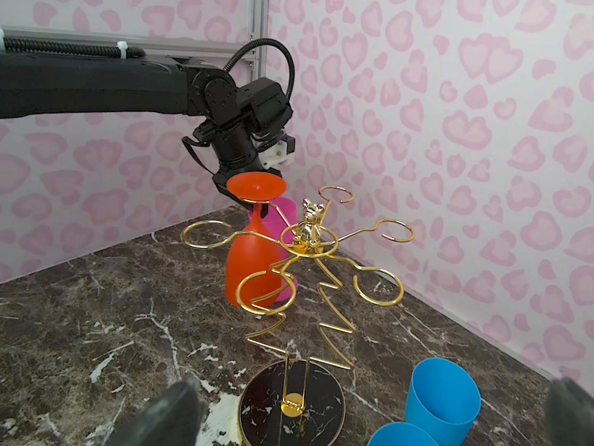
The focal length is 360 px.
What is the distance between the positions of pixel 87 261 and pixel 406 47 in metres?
0.769

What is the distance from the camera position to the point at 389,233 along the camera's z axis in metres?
0.845

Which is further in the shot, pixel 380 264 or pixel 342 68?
pixel 380 264

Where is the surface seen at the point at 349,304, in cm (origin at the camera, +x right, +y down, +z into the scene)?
(11.8, 16.1, 76.4)

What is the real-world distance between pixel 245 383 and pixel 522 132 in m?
0.619

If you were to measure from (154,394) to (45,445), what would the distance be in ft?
0.395

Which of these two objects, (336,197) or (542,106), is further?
(336,197)

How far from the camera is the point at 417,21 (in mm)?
656

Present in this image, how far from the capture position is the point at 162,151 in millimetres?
944

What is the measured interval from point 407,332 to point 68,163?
2.483 ft

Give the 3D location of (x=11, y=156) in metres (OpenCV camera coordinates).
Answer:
(-0.504, -0.117, 0.761)

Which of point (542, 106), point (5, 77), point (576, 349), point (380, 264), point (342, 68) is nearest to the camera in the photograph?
point (5, 77)

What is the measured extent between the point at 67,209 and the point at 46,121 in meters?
0.177

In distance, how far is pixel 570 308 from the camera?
590 mm

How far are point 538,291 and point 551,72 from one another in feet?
1.259

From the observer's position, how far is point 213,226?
97.3cm

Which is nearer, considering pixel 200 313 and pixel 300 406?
pixel 300 406

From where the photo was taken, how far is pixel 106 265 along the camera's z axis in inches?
32.48

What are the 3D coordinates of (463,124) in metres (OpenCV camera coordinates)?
(0.331, -0.181, 0.646)

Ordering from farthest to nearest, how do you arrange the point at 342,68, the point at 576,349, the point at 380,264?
the point at 380,264, the point at 342,68, the point at 576,349

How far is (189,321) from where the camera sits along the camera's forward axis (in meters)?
0.712

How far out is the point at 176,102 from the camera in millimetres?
461

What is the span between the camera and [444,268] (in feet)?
2.498
